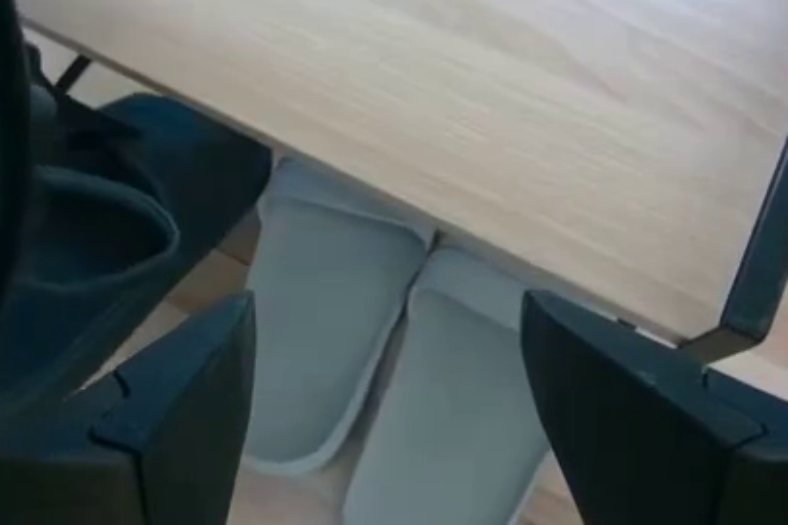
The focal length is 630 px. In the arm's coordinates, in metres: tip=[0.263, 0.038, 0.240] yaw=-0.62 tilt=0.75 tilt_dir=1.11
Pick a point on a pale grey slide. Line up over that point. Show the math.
Pale grey slide: at (457, 446)
Where the gripper would land: (430, 412)
Offset right in the picture ≈ 0.012 m
Offset up in the picture ≈ -0.016 m
Picture right, in the arm's axes = (cos(yaw), sin(yaw)) = (cos(-0.62), sin(-0.62)) = (0.814, -0.581)
Picture up, in the arm's axes = (-sin(yaw), cos(yaw)) = (0.581, 0.814)
Move = offset right · picture right + offset up · picture up = 0.012 · (0.814, -0.581) + (-0.016) · (0.581, 0.814) = (0.000, -0.020) m
Target = tip + move = (0.263, 0.038) + (0.000, -0.020) = (0.263, 0.018) m
Distance to move = √(0.000² + (-0.020)²) = 0.02000 m
Lined up already (within 0.02 m)? 0.02000 ≥ 0.02, so no
